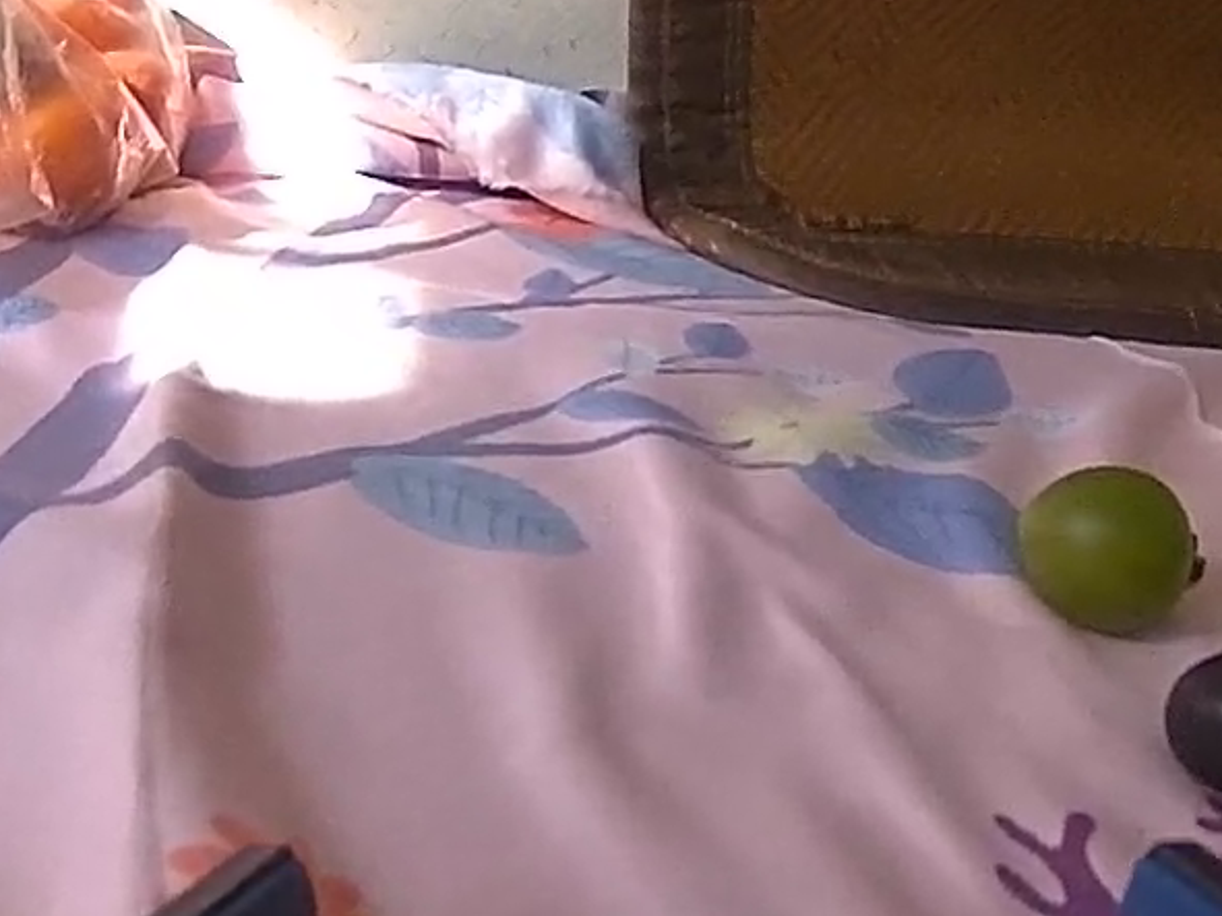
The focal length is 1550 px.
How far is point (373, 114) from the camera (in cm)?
41.7
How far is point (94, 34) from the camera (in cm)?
36.7
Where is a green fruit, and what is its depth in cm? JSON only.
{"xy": [1111, 548], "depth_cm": 25.8}
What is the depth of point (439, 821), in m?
0.194
